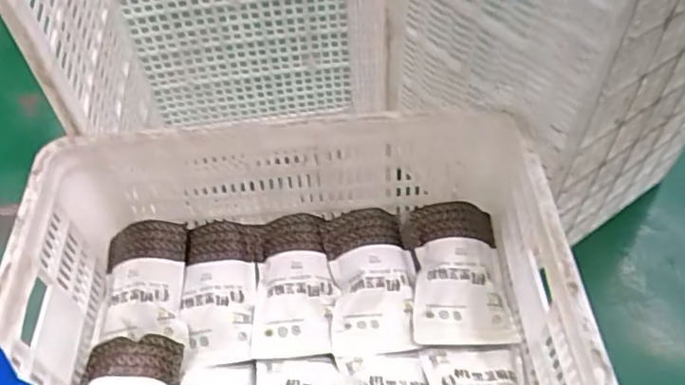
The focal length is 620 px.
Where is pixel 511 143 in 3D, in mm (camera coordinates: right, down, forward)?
(235, -68, 857)

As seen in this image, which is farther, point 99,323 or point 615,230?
point 615,230

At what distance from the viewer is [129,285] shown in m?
0.851

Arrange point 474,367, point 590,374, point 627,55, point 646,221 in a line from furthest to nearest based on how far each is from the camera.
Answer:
point 646,221
point 474,367
point 627,55
point 590,374

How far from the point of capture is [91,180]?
842 mm

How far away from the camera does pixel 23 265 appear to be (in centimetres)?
67.2

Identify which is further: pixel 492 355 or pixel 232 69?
pixel 232 69

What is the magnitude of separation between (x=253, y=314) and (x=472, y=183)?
1.202 feet

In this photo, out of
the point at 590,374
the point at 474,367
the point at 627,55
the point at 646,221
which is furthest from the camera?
the point at 646,221

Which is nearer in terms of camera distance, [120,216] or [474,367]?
[474,367]

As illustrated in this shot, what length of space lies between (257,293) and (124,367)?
0.636ft

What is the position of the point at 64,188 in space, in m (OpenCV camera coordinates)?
(-0.388, -0.006, 0.858)

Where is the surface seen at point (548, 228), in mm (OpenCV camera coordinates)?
(223, 38, 666)

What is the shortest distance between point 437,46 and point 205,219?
42.7 centimetres

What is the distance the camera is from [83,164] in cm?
82.5

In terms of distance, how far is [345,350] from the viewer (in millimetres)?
798

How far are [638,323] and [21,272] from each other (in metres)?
0.899

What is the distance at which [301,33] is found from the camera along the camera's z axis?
117.2cm

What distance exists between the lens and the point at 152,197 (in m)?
0.866

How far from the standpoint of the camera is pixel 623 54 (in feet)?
2.198

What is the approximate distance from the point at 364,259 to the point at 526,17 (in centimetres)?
37.9

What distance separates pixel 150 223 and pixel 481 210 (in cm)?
49.1

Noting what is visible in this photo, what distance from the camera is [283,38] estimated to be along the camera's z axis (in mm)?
1171
